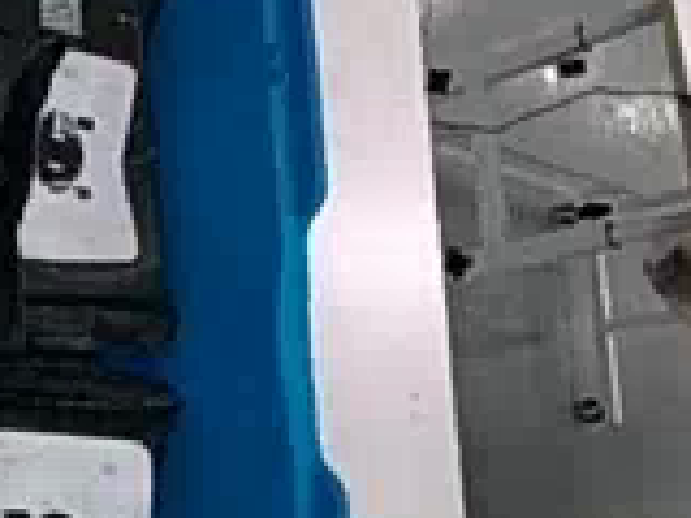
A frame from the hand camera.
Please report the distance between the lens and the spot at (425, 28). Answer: 2.02 m
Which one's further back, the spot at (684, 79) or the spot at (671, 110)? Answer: the spot at (671, 110)
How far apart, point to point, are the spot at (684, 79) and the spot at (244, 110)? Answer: 0.85 m
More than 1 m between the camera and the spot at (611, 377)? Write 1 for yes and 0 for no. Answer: 1
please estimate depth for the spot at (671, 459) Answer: 2.62 m
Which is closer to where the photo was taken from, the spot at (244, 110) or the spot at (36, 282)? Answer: the spot at (36, 282)
